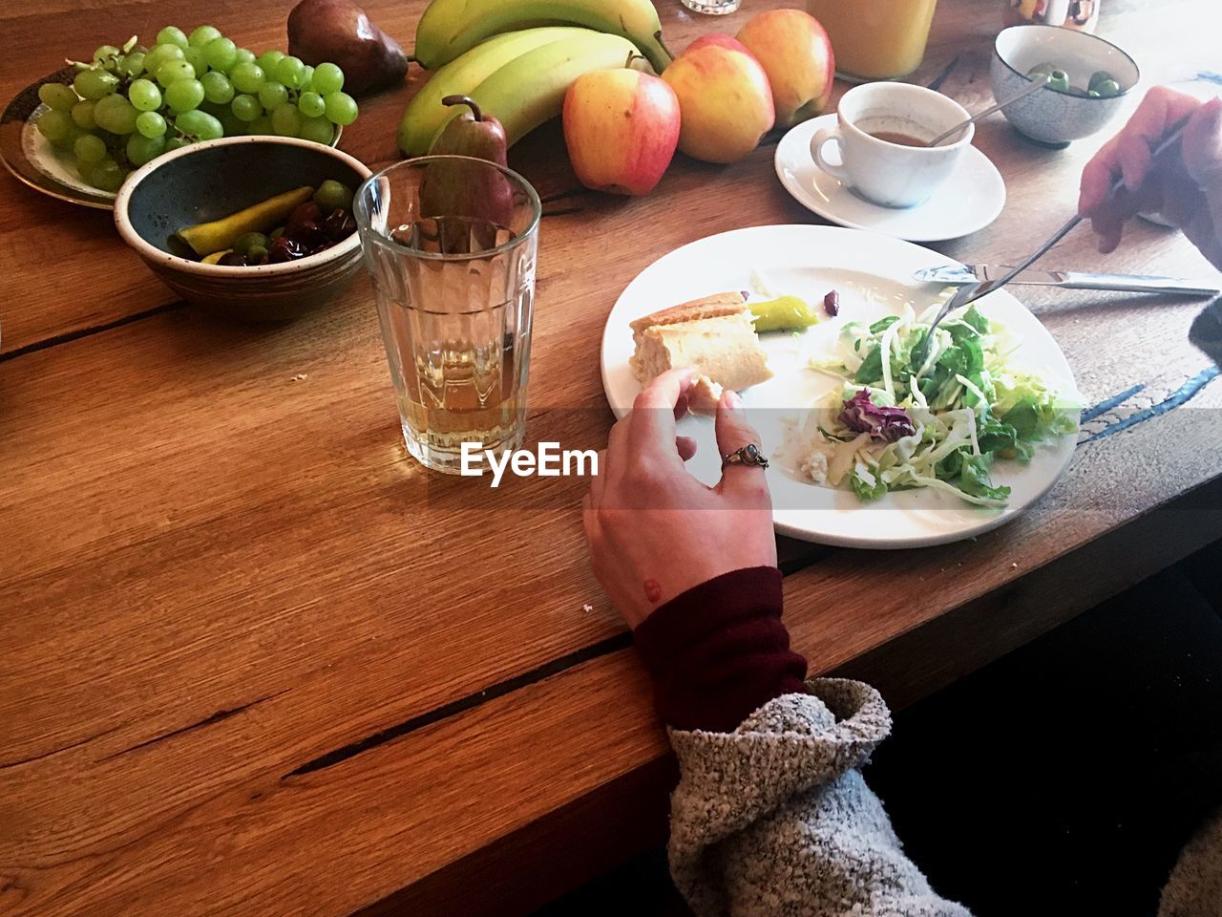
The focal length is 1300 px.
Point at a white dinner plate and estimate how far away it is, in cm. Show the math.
Position in the image: (797, 387)
Endpoints: (650, 266), (1035, 501)
Size in the image = sqrt((1035 - 650)^2 + (501 - 266)^2) = 451 px
Actual size ≈ 23.6 cm
Depth = focal length * actual size / size in the image = 1300 * 23.6 / 451 = 68.0 cm
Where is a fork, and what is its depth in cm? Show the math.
Position in the image: (1028, 262)
Endpoints: (913, 350), (1187, 122)
Size in the image = sqrt((1187 - 913)^2 + (350 - 122)^2) = 356 px
Actual size ≈ 19.3 cm
Depth = focal length * actual size / size in the image = 1300 * 19.3 / 356 = 70.5 cm
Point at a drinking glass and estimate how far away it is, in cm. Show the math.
Position in the image: (453, 298)
Endpoints: (441, 157), (461, 470)
Size in the image = sqrt((461 - 441)^2 + (470 - 157)^2) = 314 px
Actual size ≈ 14.6 cm
Depth = focal length * actual size / size in the image = 1300 * 14.6 / 314 = 60.4 cm
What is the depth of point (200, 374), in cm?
63.8
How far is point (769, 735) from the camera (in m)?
0.50
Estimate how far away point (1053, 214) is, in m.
0.82
